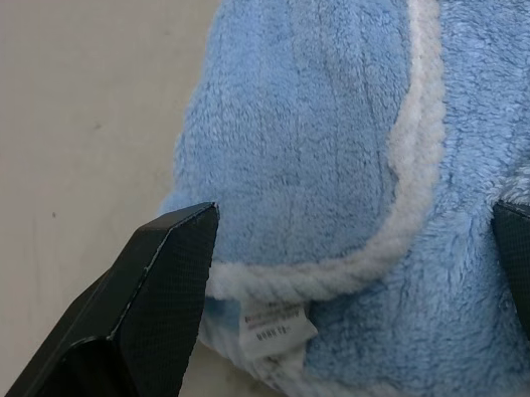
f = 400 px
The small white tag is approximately 1.2 cm in width.
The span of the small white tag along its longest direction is 1.8 cm.
